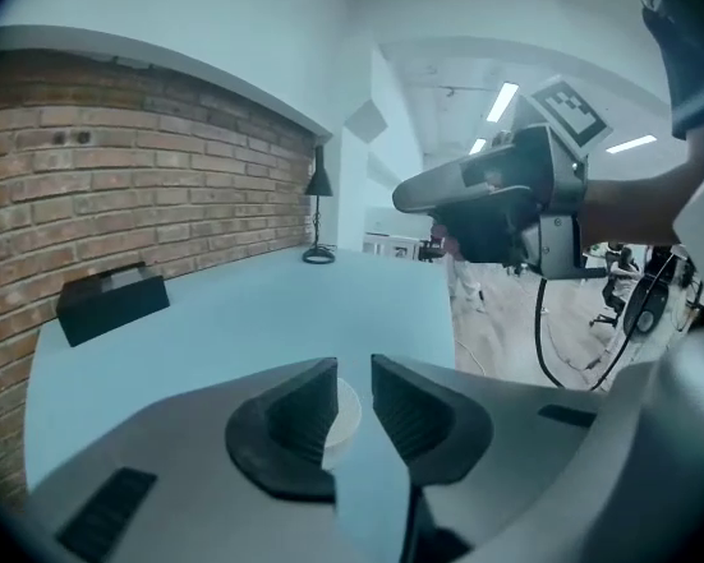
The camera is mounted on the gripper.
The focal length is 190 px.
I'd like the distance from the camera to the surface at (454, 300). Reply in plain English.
I'd say 2.24 metres.
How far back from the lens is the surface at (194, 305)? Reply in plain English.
0.40 metres from the camera.
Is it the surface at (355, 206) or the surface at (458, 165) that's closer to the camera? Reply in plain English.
That would be the surface at (458, 165).
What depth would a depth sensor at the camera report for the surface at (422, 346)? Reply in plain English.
Its depth is about 0.34 metres.
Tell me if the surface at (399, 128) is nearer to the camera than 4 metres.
yes
